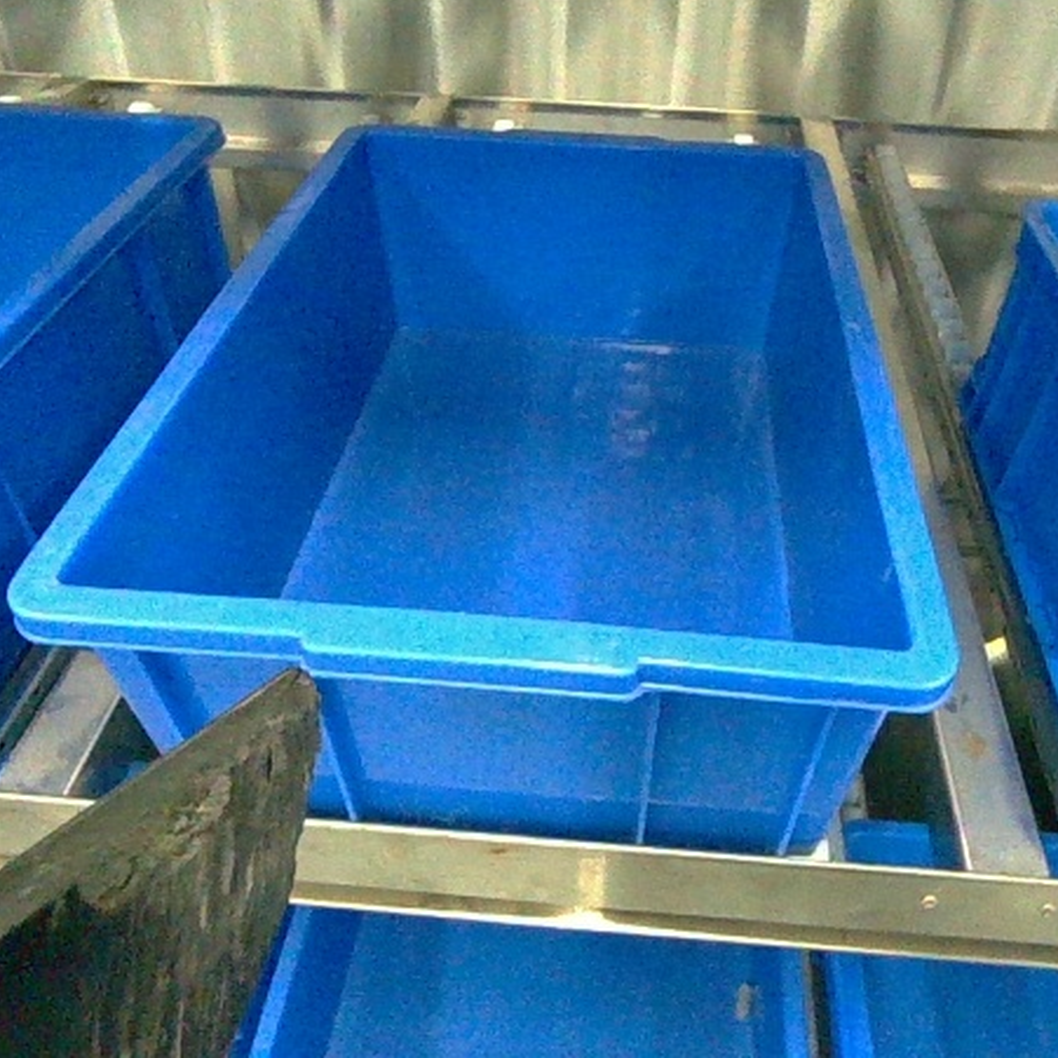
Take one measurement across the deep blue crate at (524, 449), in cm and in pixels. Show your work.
Actual size ~ 34.7 cm
Edges: (107, 450), (919, 511)
Apparent size = sqrt((919 - 107)**2 + (511 - 450)**2) = 814 px
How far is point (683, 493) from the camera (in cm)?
64.9
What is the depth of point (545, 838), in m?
0.434
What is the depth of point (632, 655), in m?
0.325
